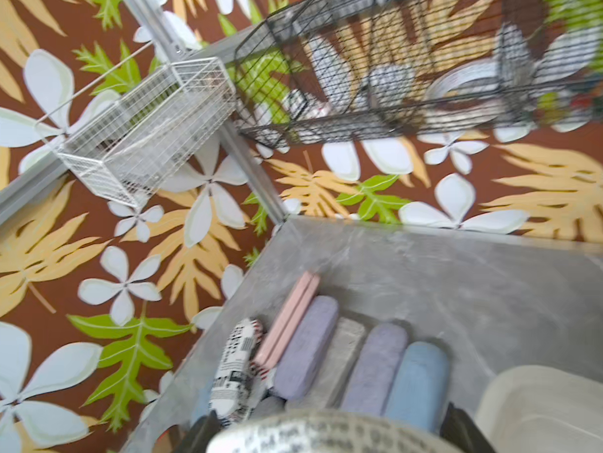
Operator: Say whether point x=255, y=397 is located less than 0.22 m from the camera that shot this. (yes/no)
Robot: no
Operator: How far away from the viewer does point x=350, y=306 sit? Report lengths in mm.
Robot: ~592 mm
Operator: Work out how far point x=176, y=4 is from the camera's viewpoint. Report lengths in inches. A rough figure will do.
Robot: ~24 in
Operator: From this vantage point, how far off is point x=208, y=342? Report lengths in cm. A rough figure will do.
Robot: ~71 cm
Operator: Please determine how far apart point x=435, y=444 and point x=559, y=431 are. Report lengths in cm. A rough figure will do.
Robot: ~30 cm
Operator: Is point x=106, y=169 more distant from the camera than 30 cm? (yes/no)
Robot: yes
